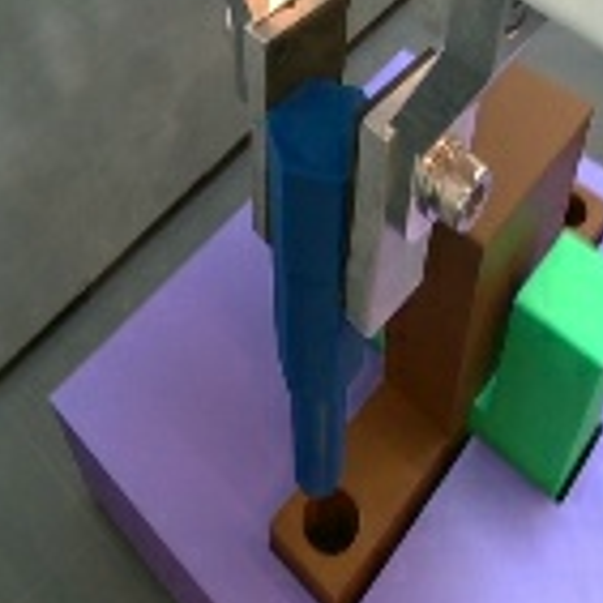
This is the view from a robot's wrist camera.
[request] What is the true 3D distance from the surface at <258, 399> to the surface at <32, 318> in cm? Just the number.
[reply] 15.0
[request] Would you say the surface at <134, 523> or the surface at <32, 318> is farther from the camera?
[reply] surface at <32, 318>
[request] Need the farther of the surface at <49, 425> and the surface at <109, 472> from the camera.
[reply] surface at <49, 425>
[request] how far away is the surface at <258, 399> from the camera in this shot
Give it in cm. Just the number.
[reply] 25.5
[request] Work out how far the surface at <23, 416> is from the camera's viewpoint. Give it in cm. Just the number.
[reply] 32.3
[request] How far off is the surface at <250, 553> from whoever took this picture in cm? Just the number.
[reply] 22.2
